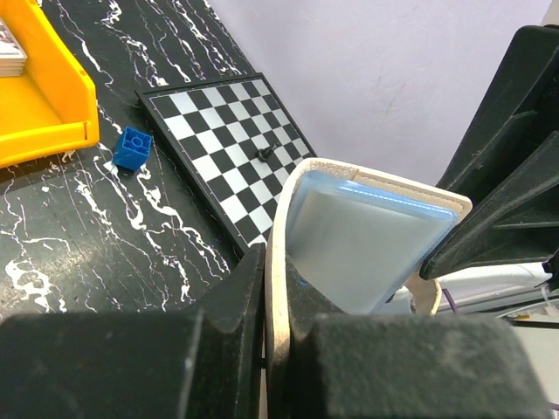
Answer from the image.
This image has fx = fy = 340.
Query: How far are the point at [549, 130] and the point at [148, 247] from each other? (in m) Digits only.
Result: 0.386
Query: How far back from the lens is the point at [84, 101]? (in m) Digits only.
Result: 0.365
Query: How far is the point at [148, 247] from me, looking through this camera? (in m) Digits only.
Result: 0.411
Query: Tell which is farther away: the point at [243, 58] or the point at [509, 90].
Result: point at [243, 58]
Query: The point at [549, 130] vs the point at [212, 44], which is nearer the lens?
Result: point at [549, 130]
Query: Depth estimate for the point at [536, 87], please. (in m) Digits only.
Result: 0.157
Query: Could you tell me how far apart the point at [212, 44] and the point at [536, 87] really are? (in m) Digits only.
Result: 0.635
